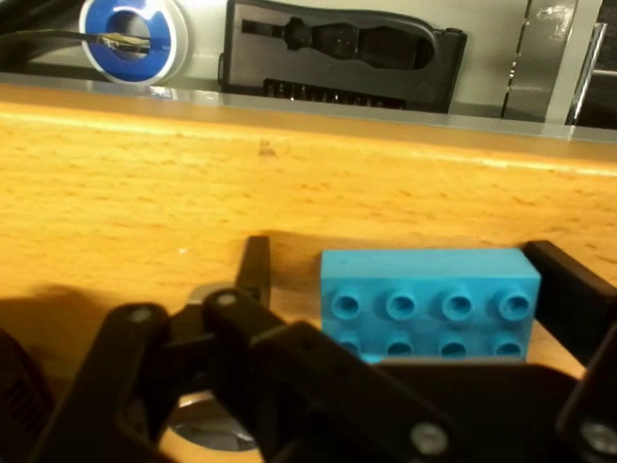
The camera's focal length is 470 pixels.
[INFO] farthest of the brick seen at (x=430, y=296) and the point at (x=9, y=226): the point at (x=9, y=226)
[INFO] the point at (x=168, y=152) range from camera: 15.4cm
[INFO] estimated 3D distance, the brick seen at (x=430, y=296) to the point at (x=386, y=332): 1.8cm
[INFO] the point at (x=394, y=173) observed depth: 15.1cm
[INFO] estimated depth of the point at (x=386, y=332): 14.5cm
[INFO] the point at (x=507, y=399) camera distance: 8.5cm
